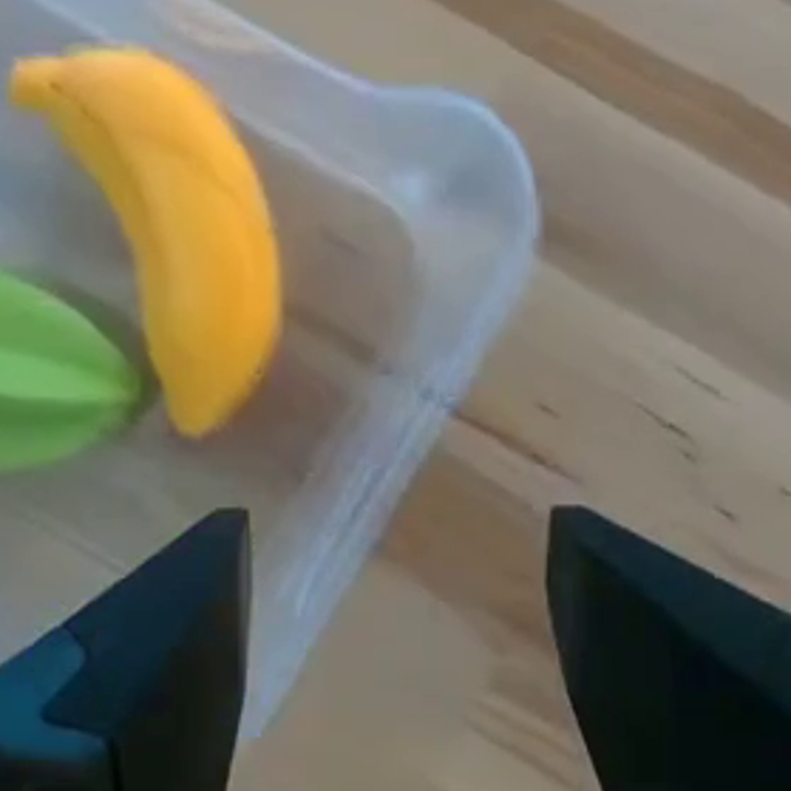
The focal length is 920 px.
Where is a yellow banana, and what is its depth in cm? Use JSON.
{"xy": [165, 214], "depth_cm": 21.1}
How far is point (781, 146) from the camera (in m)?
0.239
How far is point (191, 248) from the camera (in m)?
0.210
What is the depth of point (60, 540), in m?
0.249
